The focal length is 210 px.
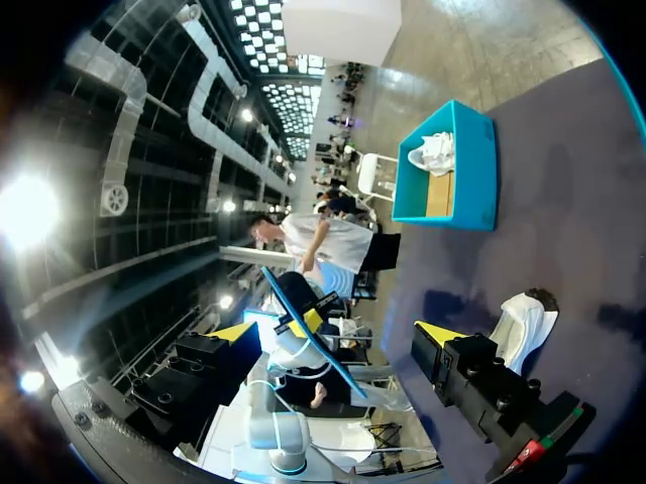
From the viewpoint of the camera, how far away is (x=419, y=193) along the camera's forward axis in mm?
735

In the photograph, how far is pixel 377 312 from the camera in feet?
11.760

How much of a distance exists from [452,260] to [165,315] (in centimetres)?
501.8

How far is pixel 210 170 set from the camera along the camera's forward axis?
4551mm

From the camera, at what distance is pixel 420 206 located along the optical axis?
0.741m

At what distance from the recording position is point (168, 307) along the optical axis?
338.8 centimetres

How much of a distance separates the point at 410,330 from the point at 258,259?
552.6 cm

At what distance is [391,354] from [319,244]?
96.3 centimetres

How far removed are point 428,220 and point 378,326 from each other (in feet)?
10.807

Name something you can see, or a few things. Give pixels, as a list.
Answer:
- shoe (520, 329)
- insole (328, 351)

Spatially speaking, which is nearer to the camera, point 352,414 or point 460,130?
point 460,130

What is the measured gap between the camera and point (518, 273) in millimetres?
314

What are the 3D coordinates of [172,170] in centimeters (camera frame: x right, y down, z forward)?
(-350.3, -163.4, 327.4)

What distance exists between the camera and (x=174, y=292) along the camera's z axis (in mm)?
3661

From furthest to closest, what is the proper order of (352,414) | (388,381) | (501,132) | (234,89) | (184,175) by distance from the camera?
1. (234,89)
2. (184,175)
3. (352,414)
4. (388,381)
5. (501,132)

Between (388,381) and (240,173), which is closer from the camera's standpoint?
(388,381)

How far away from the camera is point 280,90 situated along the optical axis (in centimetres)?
559.9

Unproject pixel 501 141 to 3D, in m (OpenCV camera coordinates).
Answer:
(0.400, -0.260, 0.354)
